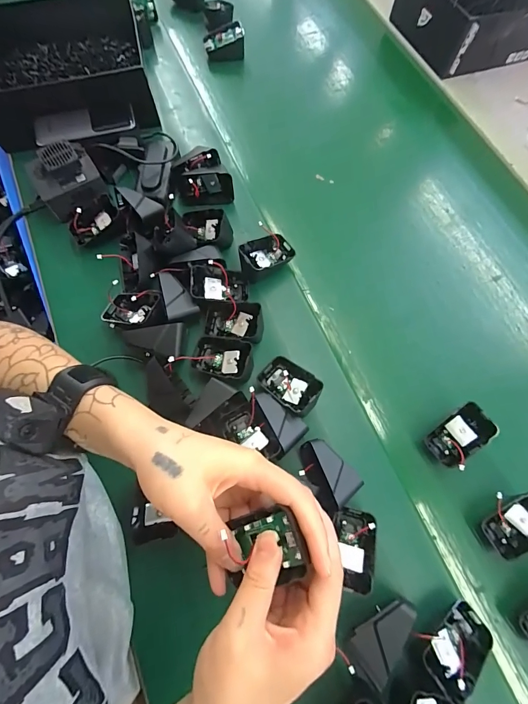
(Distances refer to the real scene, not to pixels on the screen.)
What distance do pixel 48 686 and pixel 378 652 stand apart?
0.246 m

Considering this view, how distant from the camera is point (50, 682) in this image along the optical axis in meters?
0.205

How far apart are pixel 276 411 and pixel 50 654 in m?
0.236

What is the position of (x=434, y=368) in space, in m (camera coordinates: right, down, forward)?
(0.212, 0.021, 0.435)

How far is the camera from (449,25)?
0.570 meters

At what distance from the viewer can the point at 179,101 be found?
1.857ft

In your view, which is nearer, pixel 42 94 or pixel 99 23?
pixel 42 94

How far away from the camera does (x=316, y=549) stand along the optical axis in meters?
0.217

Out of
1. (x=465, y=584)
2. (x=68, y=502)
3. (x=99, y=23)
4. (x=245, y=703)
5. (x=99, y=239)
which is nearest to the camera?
(x=245, y=703)

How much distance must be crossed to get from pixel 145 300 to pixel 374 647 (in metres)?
0.407

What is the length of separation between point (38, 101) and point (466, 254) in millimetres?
619

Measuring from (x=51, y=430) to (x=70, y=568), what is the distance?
9.8 cm

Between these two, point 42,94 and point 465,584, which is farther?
point 42,94

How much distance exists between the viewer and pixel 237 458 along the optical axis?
0.244 m

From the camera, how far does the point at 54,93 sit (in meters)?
0.480

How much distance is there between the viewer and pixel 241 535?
0.252 m

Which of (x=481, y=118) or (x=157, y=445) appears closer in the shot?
(x=157, y=445)

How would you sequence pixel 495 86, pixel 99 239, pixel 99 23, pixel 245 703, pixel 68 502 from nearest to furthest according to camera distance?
pixel 245 703
pixel 68 502
pixel 99 239
pixel 99 23
pixel 495 86

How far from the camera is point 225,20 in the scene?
60.7 centimetres

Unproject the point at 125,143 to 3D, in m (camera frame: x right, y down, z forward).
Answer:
(-0.188, -0.286, 0.490)

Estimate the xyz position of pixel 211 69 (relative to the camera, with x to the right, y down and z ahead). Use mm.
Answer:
(-90, -487, 608)

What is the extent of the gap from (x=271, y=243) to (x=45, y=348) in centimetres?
27.9

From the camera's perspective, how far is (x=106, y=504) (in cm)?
35.9
